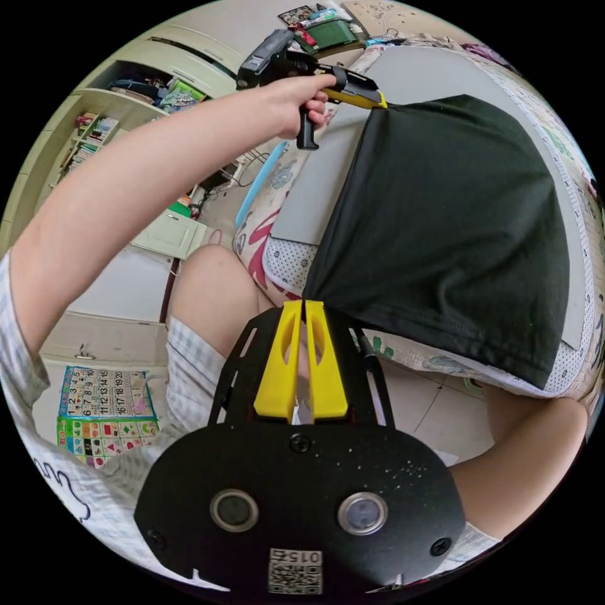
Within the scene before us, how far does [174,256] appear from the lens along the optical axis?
1.40 m

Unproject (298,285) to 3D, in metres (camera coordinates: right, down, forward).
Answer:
(-0.003, -0.028, 0.242)

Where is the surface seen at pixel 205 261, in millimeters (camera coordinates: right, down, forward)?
(-169, -78, 283)

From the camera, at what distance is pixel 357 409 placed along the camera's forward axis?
58 millimetres

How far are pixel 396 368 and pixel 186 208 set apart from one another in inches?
86.49

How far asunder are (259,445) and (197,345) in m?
0.23

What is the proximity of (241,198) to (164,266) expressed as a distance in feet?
3.82

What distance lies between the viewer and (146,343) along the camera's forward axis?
1.42 metres

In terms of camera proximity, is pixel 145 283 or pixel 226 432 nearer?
pixel 226 432

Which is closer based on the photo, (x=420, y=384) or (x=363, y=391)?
(x=363, y=391)

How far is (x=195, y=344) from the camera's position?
9.01 inches

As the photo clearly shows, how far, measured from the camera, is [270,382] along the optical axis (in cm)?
6.7

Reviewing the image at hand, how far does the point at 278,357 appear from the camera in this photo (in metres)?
0.08

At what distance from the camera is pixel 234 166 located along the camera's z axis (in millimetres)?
1398

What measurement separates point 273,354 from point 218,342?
0.20 meters

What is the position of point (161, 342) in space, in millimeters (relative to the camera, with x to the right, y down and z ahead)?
(-1505, 401, 1533)

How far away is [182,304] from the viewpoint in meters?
0.25

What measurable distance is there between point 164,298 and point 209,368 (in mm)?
2112

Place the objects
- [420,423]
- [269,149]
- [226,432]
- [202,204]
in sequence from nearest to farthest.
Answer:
[226,432] → [420,423] → [269,149] → [202,204]

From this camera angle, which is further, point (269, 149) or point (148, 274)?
point (148, 274)

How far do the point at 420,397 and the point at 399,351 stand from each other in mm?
461

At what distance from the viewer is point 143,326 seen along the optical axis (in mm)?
1513

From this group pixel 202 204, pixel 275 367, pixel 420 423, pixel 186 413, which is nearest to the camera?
pixel 275 367
